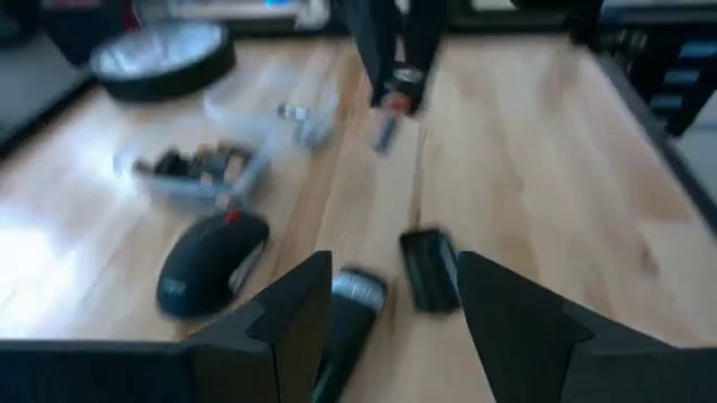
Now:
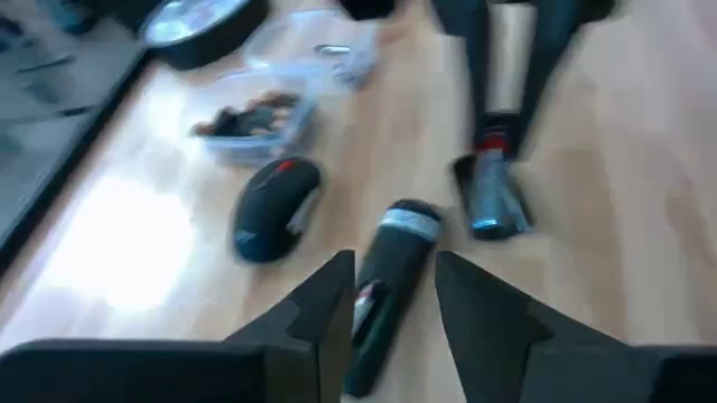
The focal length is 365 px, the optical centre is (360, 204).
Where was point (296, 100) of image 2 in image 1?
[251, 153]
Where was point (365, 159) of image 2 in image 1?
[315, 221]
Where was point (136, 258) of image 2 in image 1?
[26, 301]
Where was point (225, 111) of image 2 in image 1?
[170, 152]
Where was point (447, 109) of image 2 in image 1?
[397, 184]
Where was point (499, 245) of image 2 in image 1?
[440, 319]
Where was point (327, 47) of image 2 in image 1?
[290, 108]
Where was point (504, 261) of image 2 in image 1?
[444, 335]
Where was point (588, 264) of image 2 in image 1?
hidden
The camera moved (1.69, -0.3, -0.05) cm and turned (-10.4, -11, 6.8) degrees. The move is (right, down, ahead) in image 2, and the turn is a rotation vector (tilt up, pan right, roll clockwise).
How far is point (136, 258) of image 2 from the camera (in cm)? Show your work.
In image 1: (26, 301)
Lens distortion: small
Corrected for the turn = (26, 301) rotated by (10.4, 11, -6.8) degrees = (153, 253)
Shift in x = 153 - 136 = 17 px
Pixels from centre = 153 - 360 = -207 px
Depth = (focal length · move right - pixels from centre · move ahead) / shift = (365 · 1.69 - (-207) · (-0.05)) / 17 = (616.85 - 10.35) / 17 = 606.5 / 17 = 35.7 cm
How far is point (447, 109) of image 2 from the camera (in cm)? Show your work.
In image 1: (397, 184)
Lens distortion: small
Corrected for the turn = (397, 184) rotated by (10.4, 11, -6.8) degrees = (465, 105)
Shift in x = 465 - 447 = 18 px
Pixels from centre = 465 - 360 = 105 px
Depth = (focal length · move right - pixels from centre · move ahead) / shift = (365 · 1.69 - 105 · (-0.05)) / 18 = (616.85 - (-5.25)) / 18 = 622.1 / 18 = 34.6 cm
